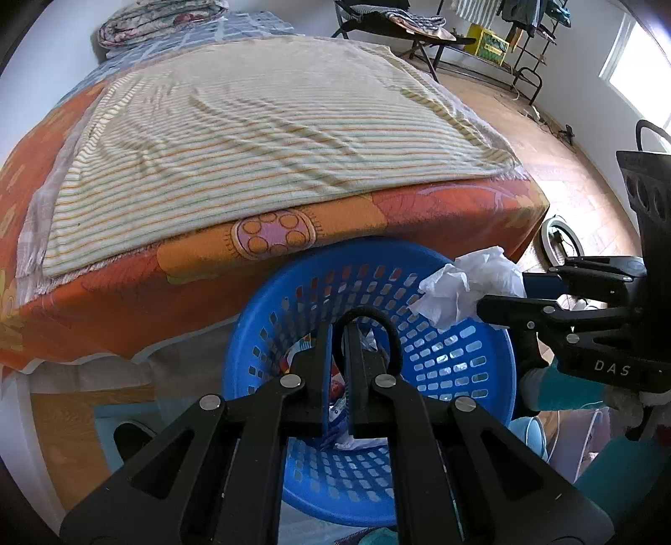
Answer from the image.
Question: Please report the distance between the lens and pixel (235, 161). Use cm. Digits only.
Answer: 18.3

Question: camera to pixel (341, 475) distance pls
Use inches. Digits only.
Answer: 8.2

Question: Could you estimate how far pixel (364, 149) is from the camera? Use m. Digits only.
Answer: 0.215

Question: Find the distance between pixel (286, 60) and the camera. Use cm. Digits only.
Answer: 30.8

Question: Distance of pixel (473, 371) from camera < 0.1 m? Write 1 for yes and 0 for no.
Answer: 0

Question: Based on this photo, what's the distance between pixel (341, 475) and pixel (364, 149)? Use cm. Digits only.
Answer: 32.9

